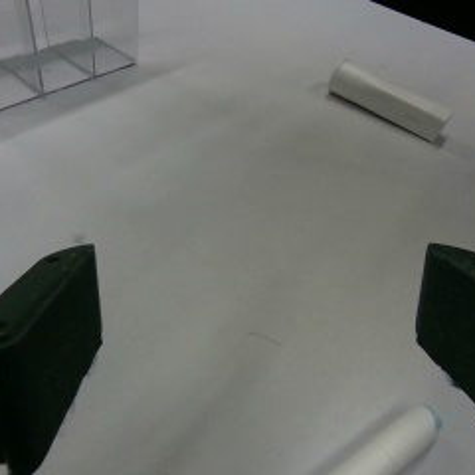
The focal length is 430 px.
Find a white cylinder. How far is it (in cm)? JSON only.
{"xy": [404, 440], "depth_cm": 14.7}
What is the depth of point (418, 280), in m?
0.215
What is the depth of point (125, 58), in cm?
31.7
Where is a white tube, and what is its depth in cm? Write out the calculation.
Location: (355, 84)
Edge pixels: (336, 73), (442, 126)
Size in pixels = sqrt((442 - 336)^2 + (126 - 73)^2) = 119 px
Actual size ≈ 8.5 cm
Depth = focal length * actual size / size in pixels = 430 * 8.5 / 119 = 30.7 cm
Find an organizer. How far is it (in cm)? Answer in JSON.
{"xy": [14, 50], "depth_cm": 24.8}
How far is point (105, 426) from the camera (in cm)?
14.8
